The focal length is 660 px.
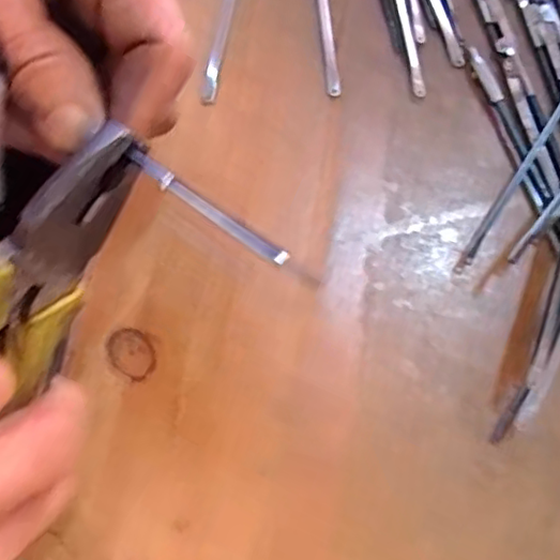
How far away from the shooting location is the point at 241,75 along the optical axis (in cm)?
27.9

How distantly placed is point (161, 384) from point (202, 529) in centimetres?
5.3

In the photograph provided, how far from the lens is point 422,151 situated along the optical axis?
26.8cm

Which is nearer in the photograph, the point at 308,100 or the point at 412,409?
the point at 412,409

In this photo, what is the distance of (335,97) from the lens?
10.68 inches

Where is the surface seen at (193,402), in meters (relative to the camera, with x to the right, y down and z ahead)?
(-0.032, 0.045, 0.252)

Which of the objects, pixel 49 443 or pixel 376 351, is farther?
pixel 376 351

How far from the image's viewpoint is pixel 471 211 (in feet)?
0.850

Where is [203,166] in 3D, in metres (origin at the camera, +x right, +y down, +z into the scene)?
(-0.031, -0.047, 0.268)

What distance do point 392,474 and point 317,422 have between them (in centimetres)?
3.2

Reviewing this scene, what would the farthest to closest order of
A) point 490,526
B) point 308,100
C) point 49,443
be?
point 308,100 > point 490,526 > point 49,443

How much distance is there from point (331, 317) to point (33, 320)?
11.2cm

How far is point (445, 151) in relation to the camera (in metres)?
0.267

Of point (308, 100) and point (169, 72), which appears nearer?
point (169, 72)

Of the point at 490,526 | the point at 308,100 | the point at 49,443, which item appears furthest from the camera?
the point at 308,100

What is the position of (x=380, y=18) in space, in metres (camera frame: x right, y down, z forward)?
(0.043, -0.113, 0.276)

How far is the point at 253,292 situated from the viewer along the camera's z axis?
0.843 feet

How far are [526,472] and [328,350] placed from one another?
0.082 m

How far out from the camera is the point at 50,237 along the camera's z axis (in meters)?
0.177

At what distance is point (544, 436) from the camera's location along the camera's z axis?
0.243 metres

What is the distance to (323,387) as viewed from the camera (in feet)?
0.826

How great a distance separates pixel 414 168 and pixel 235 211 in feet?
0.247

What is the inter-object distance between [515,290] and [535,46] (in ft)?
0.345
